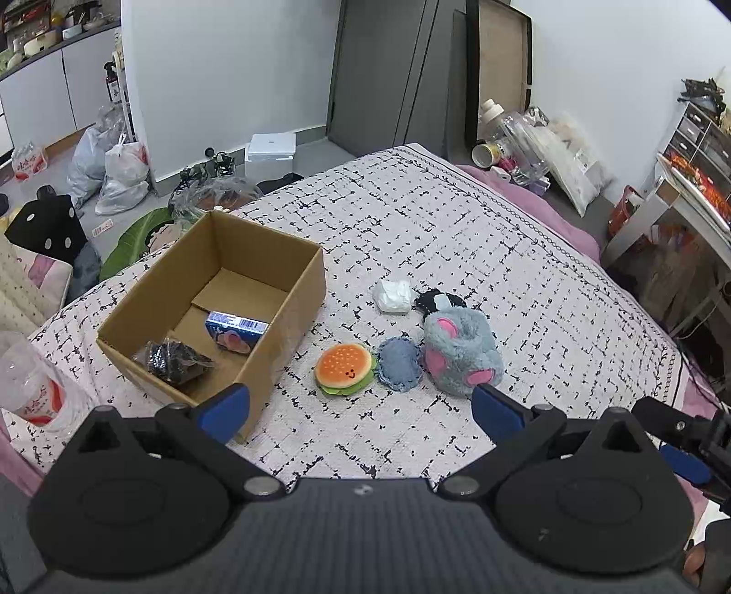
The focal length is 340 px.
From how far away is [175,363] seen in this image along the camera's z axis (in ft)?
0.88

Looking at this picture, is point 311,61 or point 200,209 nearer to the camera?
point 200,209

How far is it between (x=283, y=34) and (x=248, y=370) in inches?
56.59

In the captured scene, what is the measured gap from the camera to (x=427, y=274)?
18.14 inches

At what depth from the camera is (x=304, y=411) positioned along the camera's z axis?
0.32 meters

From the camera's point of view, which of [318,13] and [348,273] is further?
[318,13]

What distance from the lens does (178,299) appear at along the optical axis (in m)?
0.35

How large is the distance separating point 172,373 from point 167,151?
123.1cm

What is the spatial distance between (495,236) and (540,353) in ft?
0.72

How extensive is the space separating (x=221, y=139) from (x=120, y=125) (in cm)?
49.0

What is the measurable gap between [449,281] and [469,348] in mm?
166

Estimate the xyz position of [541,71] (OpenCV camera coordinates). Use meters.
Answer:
(0.550, -0.717, 0.752)

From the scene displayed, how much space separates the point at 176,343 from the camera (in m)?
0.28

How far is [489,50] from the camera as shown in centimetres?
61.9

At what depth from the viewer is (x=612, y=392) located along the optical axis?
36.1cm

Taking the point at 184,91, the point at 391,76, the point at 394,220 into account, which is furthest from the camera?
the point at 391,76

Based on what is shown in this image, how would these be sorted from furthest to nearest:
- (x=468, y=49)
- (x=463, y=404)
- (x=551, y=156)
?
1. (x=551, y=156)
2. (x=468, y=49)
3. (x=463, y=404)

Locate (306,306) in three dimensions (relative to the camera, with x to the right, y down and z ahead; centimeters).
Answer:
(-5.6, 0.2, 33.9)

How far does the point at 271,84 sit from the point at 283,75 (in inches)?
2.62

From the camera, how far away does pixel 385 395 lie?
0.34 meters

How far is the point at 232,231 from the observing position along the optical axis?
0.36m

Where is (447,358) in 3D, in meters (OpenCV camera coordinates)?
(0.080, 0.050, 0.311)

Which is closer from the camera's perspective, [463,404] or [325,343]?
[463,404]
